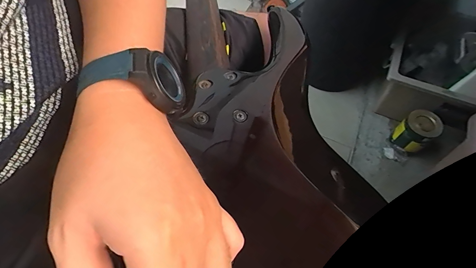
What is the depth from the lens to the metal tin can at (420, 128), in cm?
95.3
